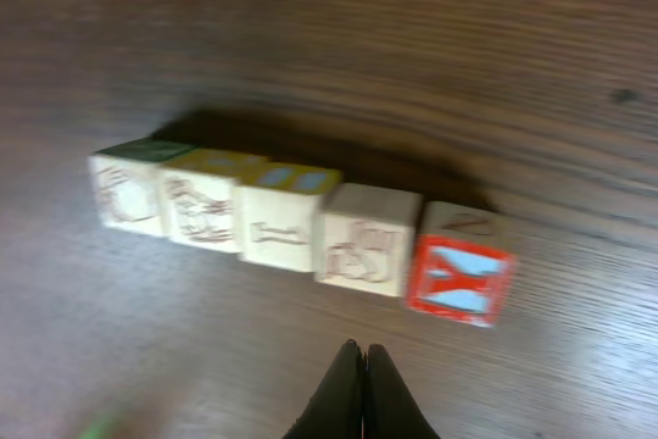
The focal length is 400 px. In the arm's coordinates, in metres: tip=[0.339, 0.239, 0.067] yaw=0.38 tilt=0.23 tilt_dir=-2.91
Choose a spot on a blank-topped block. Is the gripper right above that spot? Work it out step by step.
Blank-topped block: at (368, 215)
Where the gripper would land: (391, 271)
Error right in the picture ≈ -0.008 m
Error up in the picture ≈ 0.019 m
Picture right, in the arm's axes = (cos(yaw), sin(yaw)) = (cos(0.38), sin(0.38)) = (0.929, 0.371)
Picture up, in the arm's axes = (-sin(yaw), cos(yaw)) = (-0.371, 0.929)
Move = error right × picture right + error up × picture up = -0.008 × (0.929, 0.371) + 0.019 × (-0.371, 0.929) = (-0.014, 0.015) m
Target = tip + move = (0.339, 0.239) + (-0.014, 0.015) = (0.325, 0.254) m
Length of the move = √((-0.014)² + 0.015²) = 0.021 m
Lined up (within 0.02 m)? 0.021 ≥ 0.02, so no
